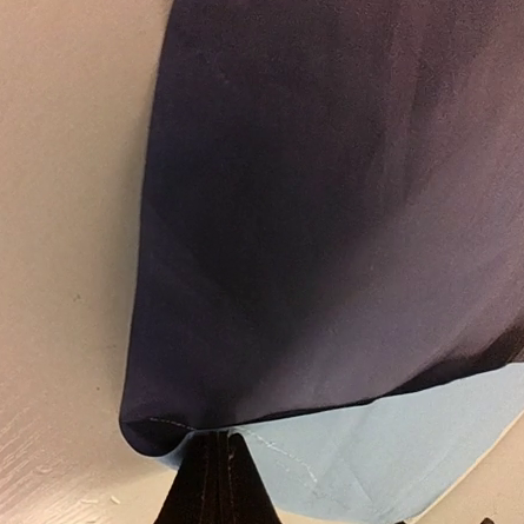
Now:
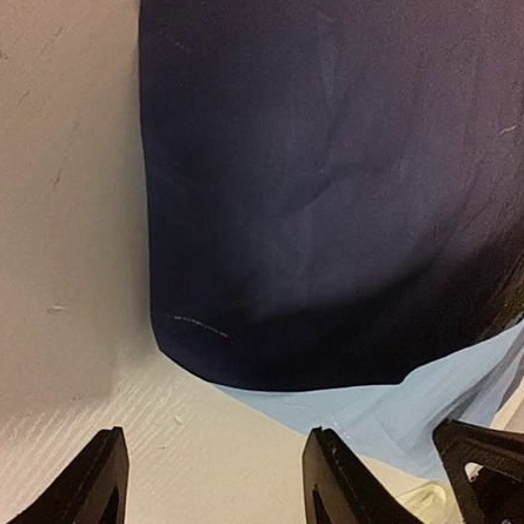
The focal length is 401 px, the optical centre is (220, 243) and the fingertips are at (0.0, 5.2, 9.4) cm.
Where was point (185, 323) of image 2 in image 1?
[163, 424]
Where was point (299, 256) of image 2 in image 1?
[317, 360]
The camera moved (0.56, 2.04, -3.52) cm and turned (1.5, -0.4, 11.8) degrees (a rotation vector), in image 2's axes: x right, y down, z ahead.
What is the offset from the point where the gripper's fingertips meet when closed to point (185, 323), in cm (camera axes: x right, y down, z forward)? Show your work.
Same point in image 1: (163, 424)
Lens distortion: too large to triangulate
Depth: about 11.2 cm
Right of the camera = (x - centre x) * depth / focal length = (185 - 220) * 11.2 / 401 = -1.0 cm
Down from the camera = (y - centre y) * depth / focal length = (323 - 243) * 11.2 / 401 = 2.2 cm
From the fingertips = (right, down, depth) - fingertips = (-1.0, 2.2, 11.2) - (0.0, 5.2, 9.4) = (-1.0, -3.0, 1.8) cm
Between the fingers? no
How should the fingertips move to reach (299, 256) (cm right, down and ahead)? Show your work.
Same point in image 1: (317, 360)
Lens distortion: small
With the camera's turn undone = (317, 360) rotated by (-1.5, 0.4, -11.8) degrees = (344, 349)
Parallax in y = 349 - 256 = 93 px
Pixels from centre = 349 - 243 = 106 px
Depth = (focal length * move down - pixels from centre * move ahead) / parallax = (401 * 2.04 - 106 * (-3.52)) / 93 = (818.04 - (-373.12)) / 93 = 1191.16 / 93 = 12.8 cm
Right of the camera = (x - centre x) * depth / focal length = (299 - 220) * 12.8 / 401 = 2.5 cm
Down from the camera = (y - centre y) * depth / focal length = (256 - 243) * 12.8 / 401 = 0.4 cm
From the fingertips = (right, down, depth) - fingertips = (2.5, 0.4, 12.8) - (0.0, 5.2, 9.4) = (2.5, -4.8, 3.4) cm
Between the fingers? no
